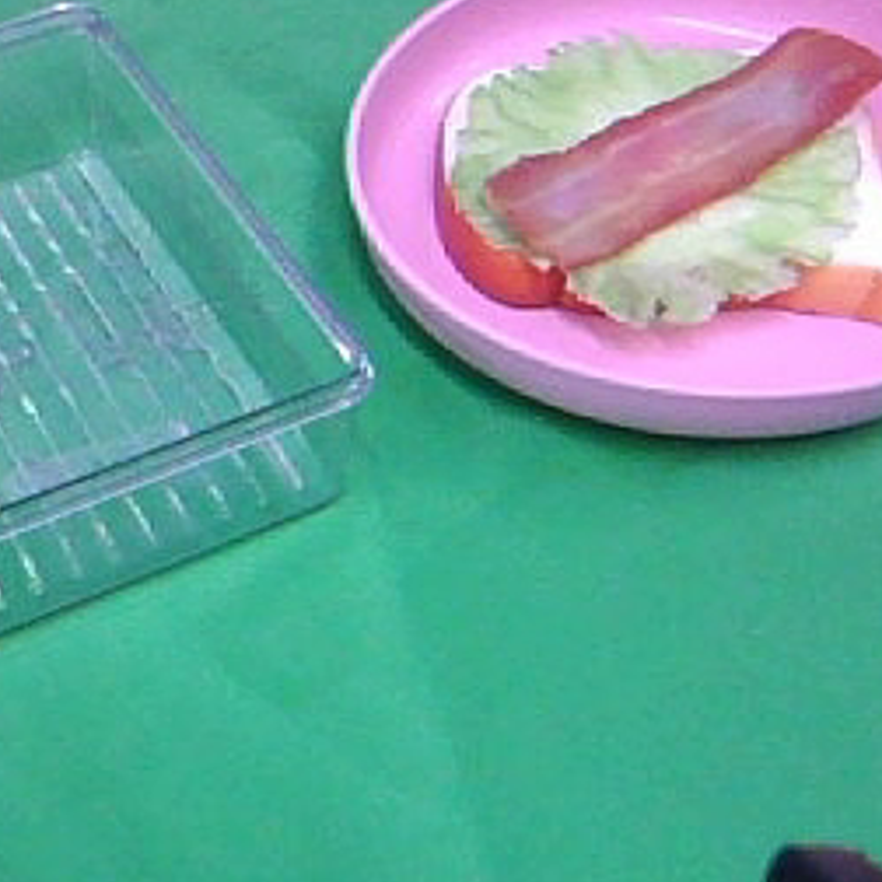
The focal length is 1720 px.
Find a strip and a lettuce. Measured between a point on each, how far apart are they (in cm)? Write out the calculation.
Strip: at (582, 201), depth: about 50.0 cm
Lettuce: at (743, 250), depth: about 49.2 cm
Gap in the image plane: about 4.7 cm
Depth gap = 50.0 - 49.2 = 0.8 cm
Distance = sqrt(gap in the image plane^2 + depth gap^2) = sqrt(4.7^2 + 0.8^2) = 4.8 cm
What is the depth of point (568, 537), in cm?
45.9
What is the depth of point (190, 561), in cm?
45.9
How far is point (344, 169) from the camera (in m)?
0.561
